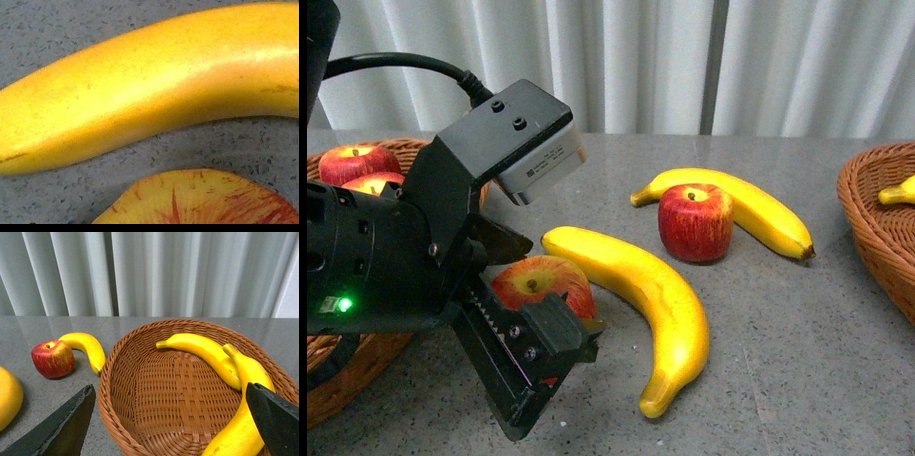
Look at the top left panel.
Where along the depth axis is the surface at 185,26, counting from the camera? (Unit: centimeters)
15 centimeters

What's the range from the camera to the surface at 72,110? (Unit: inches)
6 inches

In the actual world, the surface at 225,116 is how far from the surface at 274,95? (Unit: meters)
0.02 meters

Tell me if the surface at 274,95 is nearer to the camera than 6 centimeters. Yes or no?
No

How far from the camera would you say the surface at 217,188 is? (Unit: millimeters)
93 millimeters

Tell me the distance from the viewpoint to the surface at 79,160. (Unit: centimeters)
16 centimeters

